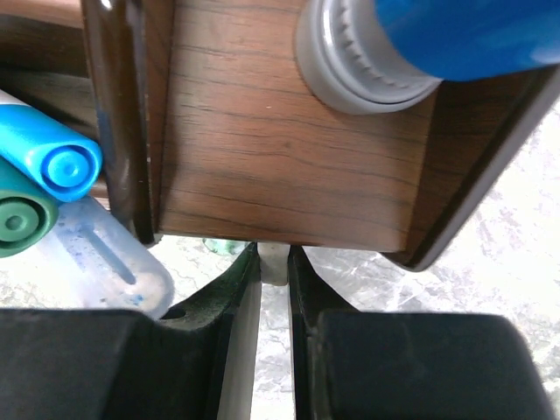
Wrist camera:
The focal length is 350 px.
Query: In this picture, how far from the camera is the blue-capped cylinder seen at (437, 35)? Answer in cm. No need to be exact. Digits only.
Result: 4
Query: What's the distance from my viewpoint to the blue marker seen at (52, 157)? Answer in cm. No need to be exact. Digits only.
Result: 6
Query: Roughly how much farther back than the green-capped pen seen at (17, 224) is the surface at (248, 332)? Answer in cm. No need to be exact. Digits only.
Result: 4
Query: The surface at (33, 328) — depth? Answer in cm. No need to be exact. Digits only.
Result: 3
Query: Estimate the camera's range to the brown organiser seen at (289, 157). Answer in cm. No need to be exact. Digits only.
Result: 9
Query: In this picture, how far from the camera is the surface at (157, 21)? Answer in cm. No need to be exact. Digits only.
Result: 6
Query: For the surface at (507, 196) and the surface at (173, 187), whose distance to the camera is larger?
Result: surface at (507, 196)
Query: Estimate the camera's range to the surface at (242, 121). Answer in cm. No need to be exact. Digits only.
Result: 8
